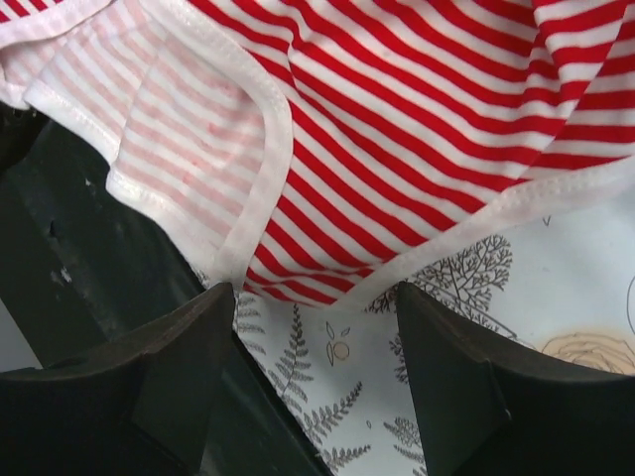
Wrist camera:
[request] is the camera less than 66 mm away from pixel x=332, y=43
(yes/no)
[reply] No
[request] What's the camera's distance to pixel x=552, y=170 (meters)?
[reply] Roughly 0.123 m
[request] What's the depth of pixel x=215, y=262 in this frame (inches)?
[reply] Roughly 5.9 in
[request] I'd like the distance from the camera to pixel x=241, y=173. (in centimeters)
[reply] Roughly 15.6 cm
